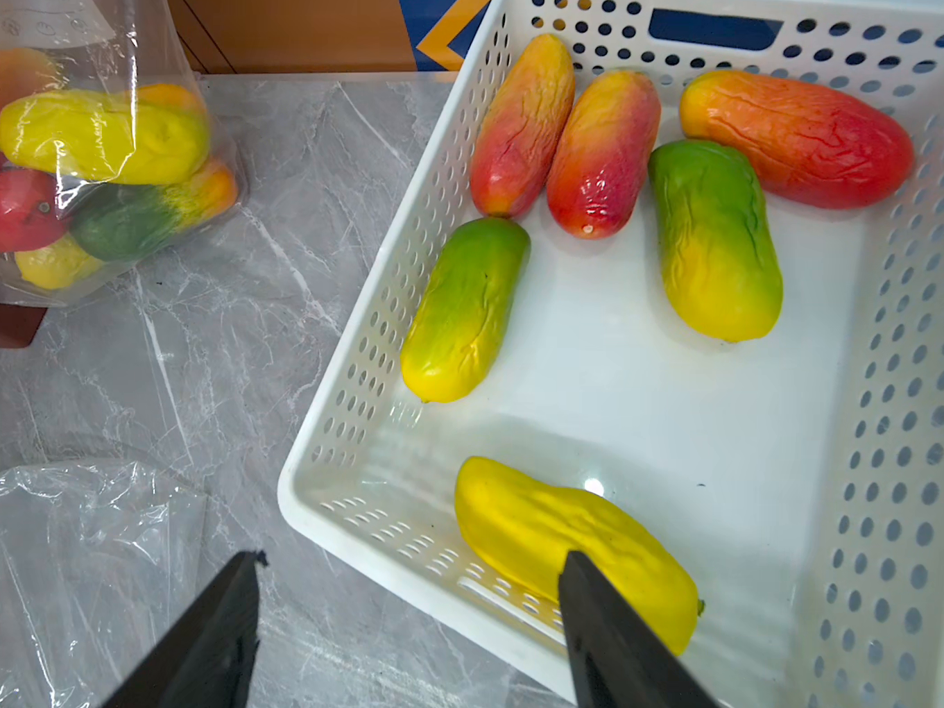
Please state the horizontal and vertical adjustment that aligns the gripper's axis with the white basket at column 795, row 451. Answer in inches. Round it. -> 8 in to the right; 3 in down
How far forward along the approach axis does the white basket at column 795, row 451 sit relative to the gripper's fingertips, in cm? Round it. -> about 13 cm
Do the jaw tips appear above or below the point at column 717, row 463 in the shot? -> below
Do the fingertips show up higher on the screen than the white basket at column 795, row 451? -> no
